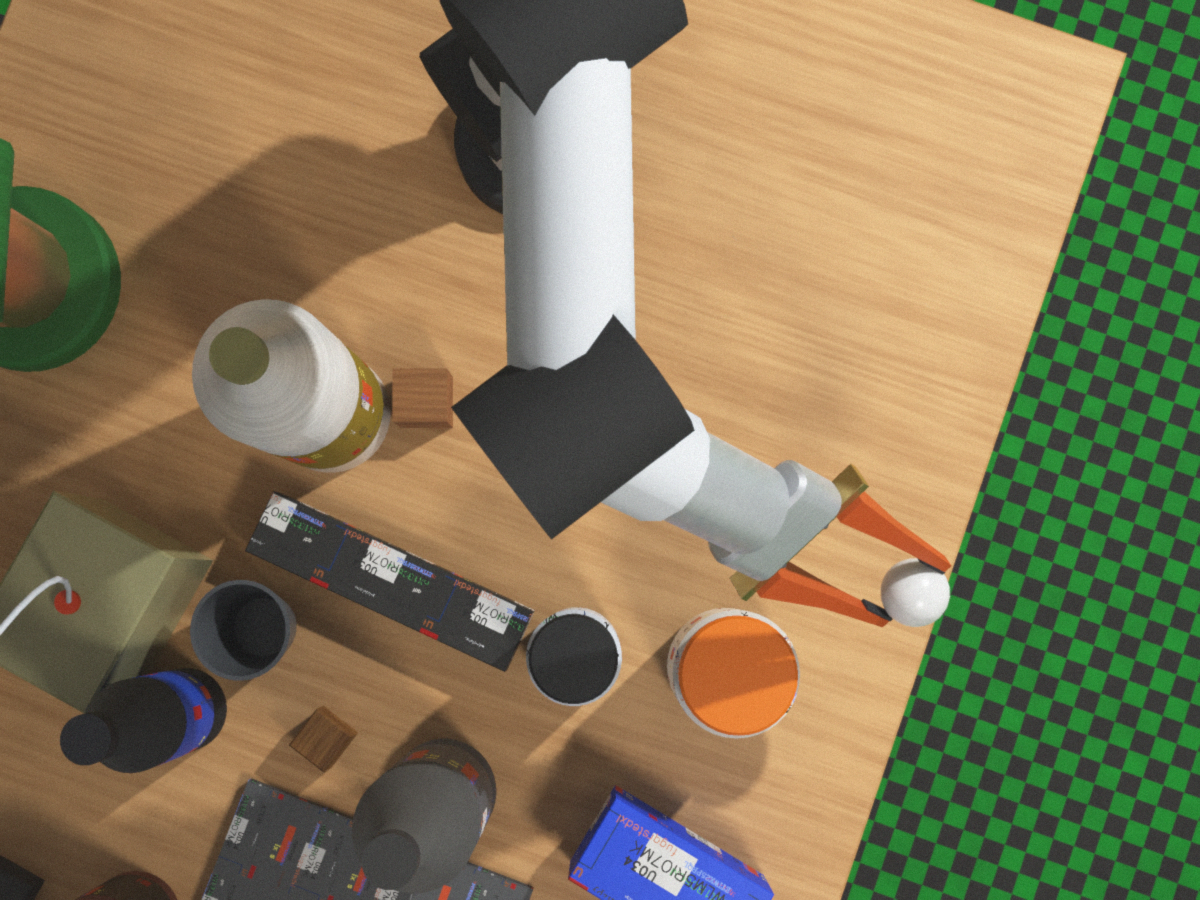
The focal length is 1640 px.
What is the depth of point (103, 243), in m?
1.19
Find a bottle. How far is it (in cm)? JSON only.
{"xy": [289, 387], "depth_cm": 94.1}
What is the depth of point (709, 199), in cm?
122.1
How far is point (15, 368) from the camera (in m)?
1.19
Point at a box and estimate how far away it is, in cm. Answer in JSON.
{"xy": [390, 581], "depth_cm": 116.2}
